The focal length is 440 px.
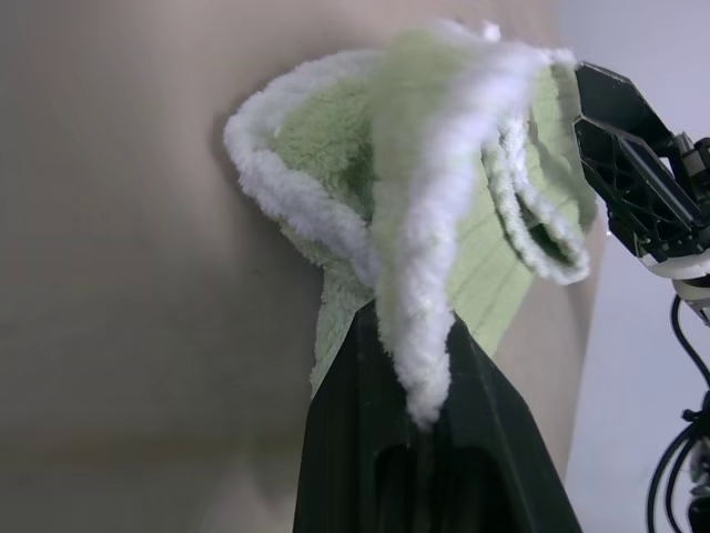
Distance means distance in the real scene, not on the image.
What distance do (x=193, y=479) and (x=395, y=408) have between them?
0.172 ft

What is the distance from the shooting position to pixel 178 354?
8.8 centimetres

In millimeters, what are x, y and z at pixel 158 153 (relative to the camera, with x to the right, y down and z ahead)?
(-41, -24, 90)

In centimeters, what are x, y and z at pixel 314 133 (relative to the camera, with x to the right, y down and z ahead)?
(-1.0, -3.2, 10.4)

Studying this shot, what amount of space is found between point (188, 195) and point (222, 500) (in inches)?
2.54

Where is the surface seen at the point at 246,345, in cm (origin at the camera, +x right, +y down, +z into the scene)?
(-2.5, 1.8, 10.0)

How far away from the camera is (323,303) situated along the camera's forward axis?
0.113m

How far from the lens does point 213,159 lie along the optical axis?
98 mm

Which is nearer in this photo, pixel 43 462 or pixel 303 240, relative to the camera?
pixel 43 462

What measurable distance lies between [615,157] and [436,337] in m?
0.155

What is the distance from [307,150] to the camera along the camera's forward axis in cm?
10.2

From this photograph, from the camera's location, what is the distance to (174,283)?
8.9cm

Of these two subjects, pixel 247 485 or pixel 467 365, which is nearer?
pixel 467 365

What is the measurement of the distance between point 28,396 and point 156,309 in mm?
25

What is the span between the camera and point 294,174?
3.84 inches

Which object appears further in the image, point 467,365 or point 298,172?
point 298,172

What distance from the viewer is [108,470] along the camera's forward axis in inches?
3.01

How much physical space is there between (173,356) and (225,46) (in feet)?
0.245

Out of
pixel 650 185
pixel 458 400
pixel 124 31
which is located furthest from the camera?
pixel 650 185

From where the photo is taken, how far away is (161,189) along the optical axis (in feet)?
0.293

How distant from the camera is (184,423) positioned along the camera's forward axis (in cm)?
8.7

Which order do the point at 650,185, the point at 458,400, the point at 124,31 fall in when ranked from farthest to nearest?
1. the point at 650,185
2. the point at 124,31
3. the point at 458,400
